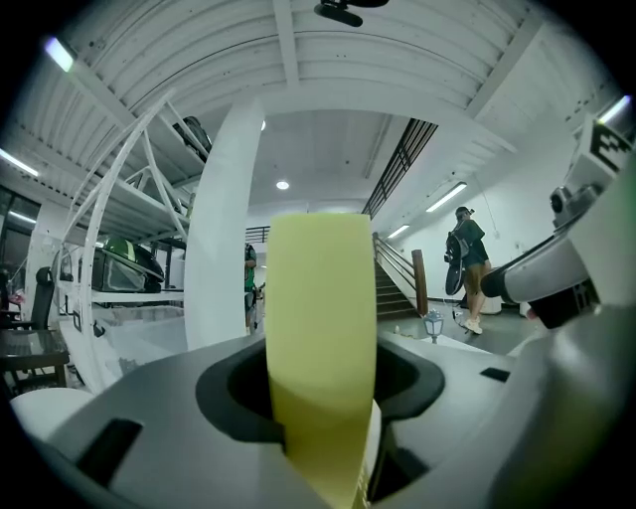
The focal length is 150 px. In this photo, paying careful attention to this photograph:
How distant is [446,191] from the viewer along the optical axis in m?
2.495

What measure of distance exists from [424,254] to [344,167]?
486.0cm

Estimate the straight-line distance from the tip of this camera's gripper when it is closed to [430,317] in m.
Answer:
0.476

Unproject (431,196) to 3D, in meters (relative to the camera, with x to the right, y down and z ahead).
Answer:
(2.587, -1.403, 2.892)

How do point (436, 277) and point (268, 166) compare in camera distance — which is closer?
point (436, 277)

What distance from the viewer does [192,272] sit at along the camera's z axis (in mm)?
578

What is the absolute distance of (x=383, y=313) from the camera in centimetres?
256.7

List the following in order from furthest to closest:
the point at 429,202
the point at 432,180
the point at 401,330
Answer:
the point at 429,202 > the point at 432,180 > the point at 401,330

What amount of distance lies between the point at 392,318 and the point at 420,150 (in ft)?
10.067

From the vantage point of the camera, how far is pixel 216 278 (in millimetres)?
605

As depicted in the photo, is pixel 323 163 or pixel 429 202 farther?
pixel 323 163

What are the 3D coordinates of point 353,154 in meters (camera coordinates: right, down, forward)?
(1.319, -4.113, 5.304)

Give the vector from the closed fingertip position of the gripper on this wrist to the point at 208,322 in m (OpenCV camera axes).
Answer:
(-0.511, 0.243, 0.439)

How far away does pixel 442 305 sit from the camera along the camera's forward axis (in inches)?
109.55

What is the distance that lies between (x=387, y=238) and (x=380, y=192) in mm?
1679

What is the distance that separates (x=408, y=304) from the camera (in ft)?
8.757

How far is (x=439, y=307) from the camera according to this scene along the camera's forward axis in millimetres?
2659

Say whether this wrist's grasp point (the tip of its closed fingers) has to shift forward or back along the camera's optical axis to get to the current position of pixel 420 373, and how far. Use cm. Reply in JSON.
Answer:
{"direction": "back", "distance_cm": 5.4}

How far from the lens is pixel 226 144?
72.4cm

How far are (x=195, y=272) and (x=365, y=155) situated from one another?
22.437 ft

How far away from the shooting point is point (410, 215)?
3924 millimetres

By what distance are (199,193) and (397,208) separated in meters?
3.808

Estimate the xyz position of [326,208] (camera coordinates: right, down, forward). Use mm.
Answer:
(302, -2449, 7398)

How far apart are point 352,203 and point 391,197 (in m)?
4.190

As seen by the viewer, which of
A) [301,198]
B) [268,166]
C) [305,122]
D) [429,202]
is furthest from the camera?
[301,198]

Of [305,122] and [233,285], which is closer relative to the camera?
[233,285]

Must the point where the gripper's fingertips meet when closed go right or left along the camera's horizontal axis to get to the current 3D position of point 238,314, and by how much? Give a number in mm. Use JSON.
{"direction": "left", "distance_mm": 454}
